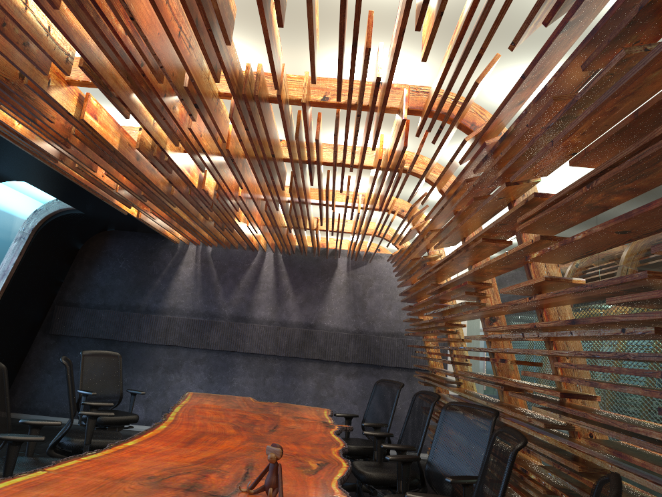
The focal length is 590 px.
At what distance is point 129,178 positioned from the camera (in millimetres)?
5686

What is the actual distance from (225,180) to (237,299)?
4698mm

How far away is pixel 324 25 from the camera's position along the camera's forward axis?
3.70 metres

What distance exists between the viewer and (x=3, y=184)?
31.4ft

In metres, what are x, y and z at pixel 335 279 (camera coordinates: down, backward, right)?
(0.51, -9.97, 0.08)

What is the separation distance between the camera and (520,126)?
294 centimetres

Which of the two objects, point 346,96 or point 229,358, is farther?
point 229,358

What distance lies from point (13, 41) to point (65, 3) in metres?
0.63

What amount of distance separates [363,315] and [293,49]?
6.39 metres

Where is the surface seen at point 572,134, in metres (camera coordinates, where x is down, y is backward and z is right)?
(-0.48, -2.41, 1.01)

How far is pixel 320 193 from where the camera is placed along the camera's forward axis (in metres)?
5.56

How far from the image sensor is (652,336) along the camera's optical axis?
2.21 meters

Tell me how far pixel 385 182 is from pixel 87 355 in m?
4.23

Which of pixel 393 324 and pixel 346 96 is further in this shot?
pixel 393 324

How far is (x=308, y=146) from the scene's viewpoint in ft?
13.8

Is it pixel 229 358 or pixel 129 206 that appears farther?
pixel 229 358

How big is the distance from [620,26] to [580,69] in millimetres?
478

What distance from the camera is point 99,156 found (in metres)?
4.95

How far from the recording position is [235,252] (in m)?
10.0

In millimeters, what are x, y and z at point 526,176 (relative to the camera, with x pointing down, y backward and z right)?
(-380, -3070, 1029)

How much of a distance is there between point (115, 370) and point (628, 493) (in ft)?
20.0

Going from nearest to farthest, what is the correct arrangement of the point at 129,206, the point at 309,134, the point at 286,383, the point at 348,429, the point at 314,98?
the point at 314,98
the point at 309,134
the point at 348,429
the point at 129,206
the point at 286,383

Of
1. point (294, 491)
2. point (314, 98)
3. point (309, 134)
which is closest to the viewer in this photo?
point (294, 491)
